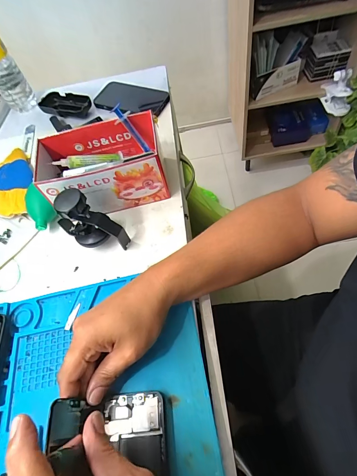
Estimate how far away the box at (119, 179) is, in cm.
44.3
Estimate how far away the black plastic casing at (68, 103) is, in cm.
59.9
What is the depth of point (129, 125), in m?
0.419
